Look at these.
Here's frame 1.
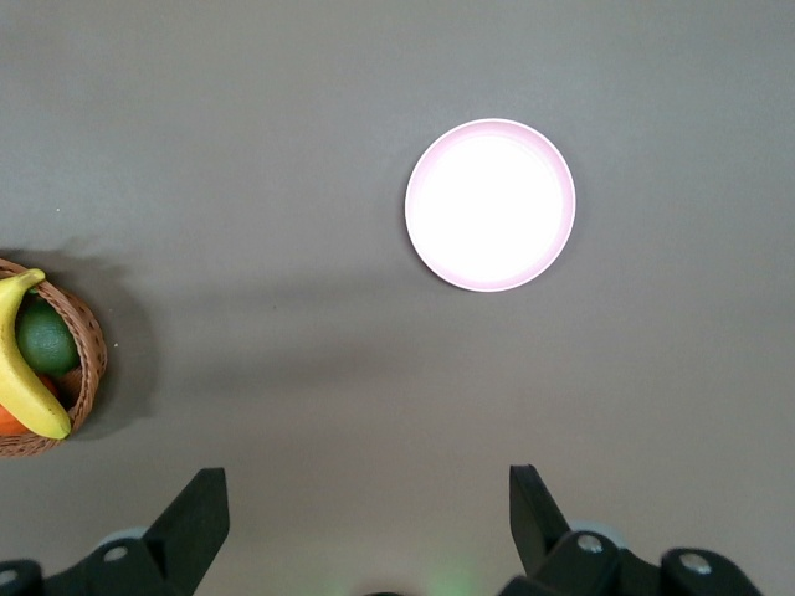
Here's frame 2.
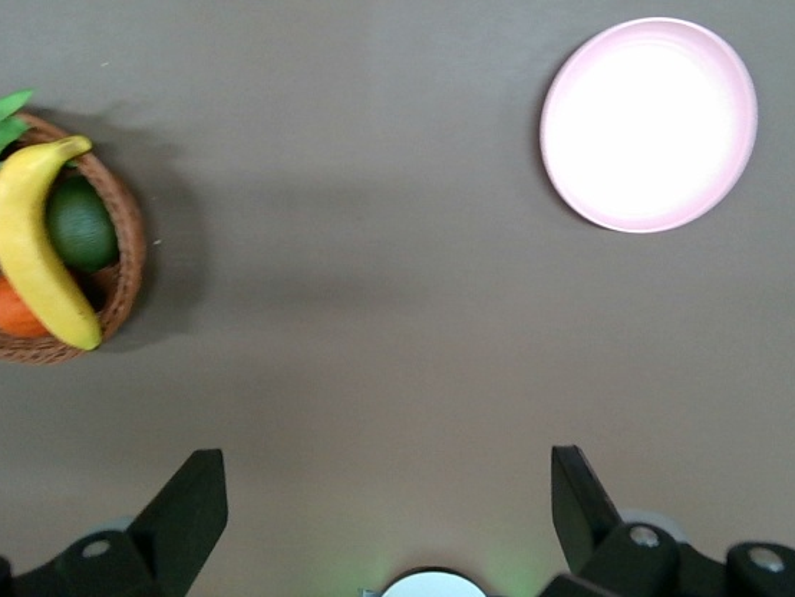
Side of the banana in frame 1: left.
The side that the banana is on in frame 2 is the left.
